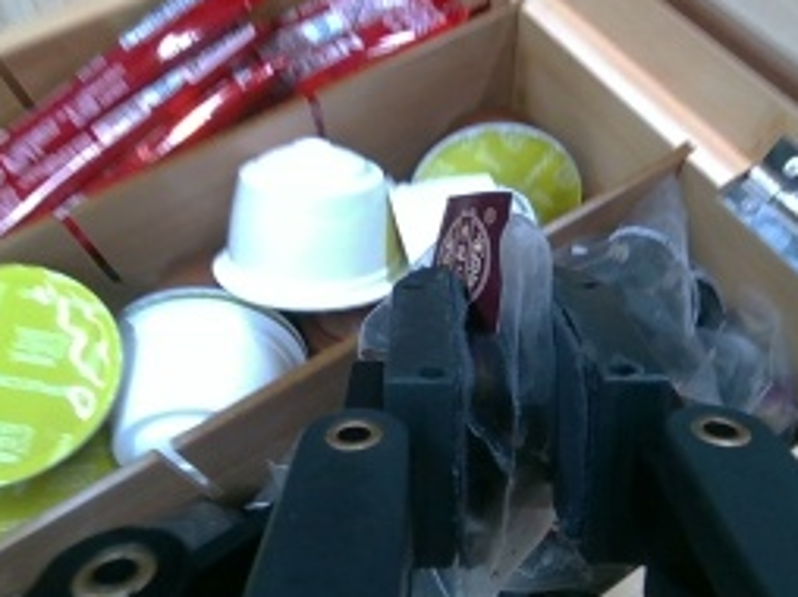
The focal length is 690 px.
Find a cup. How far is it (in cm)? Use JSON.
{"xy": [309, 259], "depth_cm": 16.6}
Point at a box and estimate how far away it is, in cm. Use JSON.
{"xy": [611, 48], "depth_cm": 18.9}
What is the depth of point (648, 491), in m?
0.076
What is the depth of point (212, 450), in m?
0.141
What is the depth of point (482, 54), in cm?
20.4
